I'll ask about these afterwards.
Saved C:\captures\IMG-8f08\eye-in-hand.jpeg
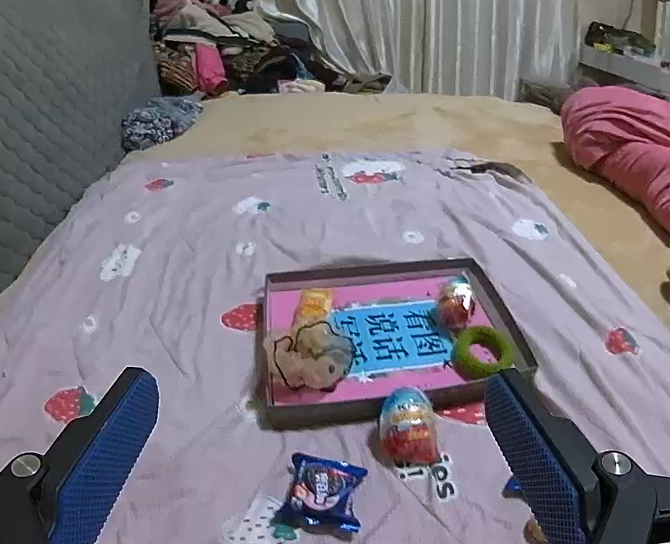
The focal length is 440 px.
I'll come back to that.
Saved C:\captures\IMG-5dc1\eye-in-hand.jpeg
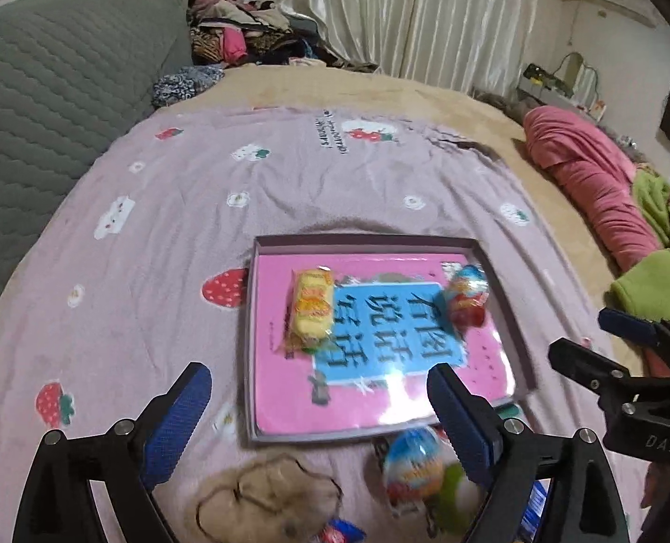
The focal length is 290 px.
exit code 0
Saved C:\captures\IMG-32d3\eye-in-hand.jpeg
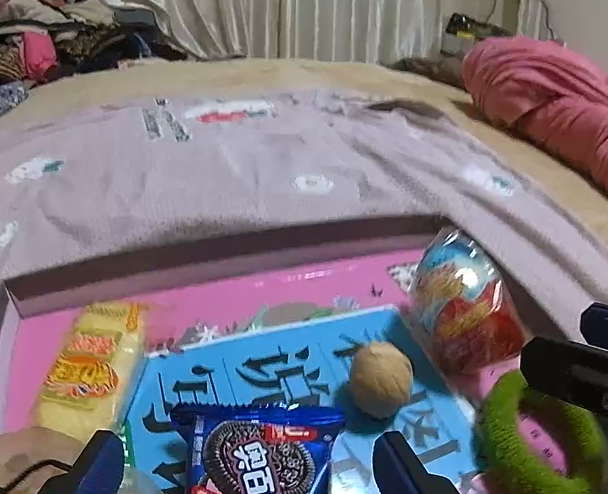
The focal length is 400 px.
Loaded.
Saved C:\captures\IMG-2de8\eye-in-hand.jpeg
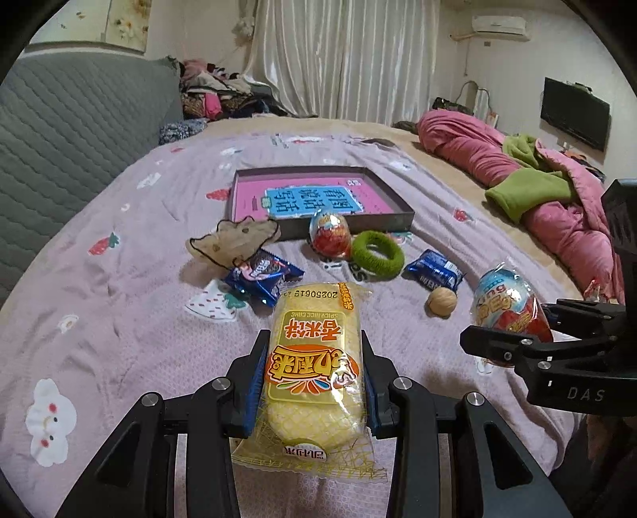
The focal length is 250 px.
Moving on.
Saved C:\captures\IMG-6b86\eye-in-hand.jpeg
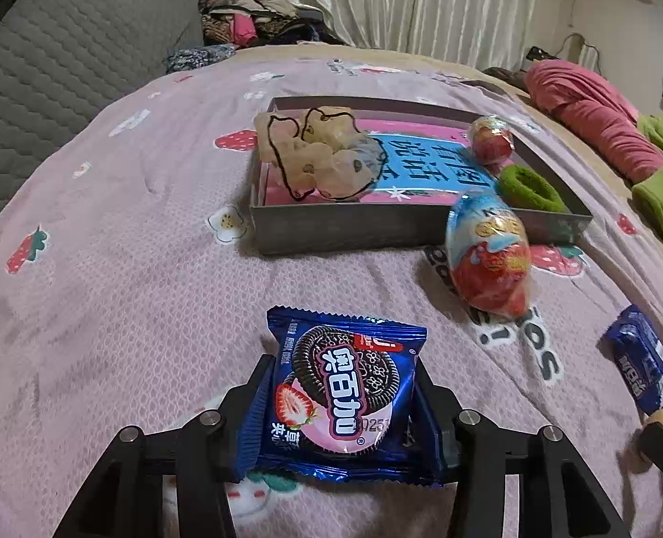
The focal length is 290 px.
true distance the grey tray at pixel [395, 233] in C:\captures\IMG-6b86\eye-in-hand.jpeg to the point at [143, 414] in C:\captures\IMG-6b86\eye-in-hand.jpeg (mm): 173
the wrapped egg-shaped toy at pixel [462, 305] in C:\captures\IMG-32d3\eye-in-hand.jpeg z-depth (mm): 180
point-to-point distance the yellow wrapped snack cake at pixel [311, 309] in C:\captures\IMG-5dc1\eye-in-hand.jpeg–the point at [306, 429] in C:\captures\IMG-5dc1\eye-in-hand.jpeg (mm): 115
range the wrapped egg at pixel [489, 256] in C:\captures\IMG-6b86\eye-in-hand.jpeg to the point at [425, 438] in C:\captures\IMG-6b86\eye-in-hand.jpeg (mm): 96
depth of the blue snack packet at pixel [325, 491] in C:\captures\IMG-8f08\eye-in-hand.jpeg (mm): 345
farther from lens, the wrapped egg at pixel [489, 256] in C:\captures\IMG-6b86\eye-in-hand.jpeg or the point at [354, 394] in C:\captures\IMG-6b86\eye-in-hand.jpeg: wrapped egg at pixel [489, 256] in C:\captures\IMG-6b86\eye-in-hand.jpeg
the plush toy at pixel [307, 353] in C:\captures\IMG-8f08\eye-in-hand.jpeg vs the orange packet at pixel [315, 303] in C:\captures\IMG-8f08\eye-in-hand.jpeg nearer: plush toy
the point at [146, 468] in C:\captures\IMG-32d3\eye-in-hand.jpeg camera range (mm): 137
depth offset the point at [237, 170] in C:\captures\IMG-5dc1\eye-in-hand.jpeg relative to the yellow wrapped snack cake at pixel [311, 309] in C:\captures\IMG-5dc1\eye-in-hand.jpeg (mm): 168
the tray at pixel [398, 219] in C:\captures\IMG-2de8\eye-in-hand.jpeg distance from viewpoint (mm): 389
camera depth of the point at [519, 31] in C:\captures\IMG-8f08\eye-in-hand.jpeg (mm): 2518
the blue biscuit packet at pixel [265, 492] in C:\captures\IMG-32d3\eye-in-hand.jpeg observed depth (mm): 112
